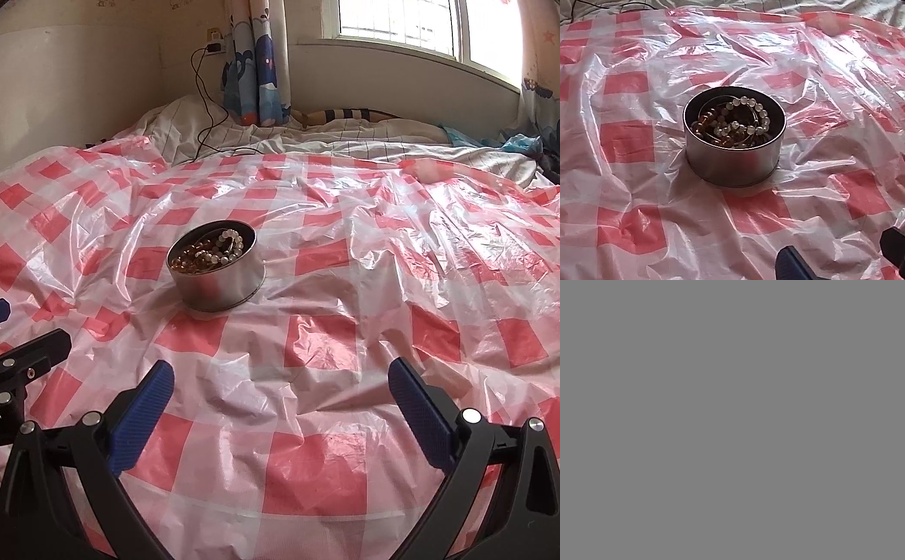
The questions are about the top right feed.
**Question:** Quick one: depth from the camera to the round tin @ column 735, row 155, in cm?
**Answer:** about 23.9 cm

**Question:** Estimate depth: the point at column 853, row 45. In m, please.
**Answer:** about 0.597 m

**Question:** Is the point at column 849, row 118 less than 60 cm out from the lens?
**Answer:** yes

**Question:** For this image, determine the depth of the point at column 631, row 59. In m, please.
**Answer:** about 0.403 m

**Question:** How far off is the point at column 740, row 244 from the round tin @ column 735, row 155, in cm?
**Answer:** about 7.4 cm

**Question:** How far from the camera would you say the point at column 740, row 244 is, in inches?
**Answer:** about 7.8 in

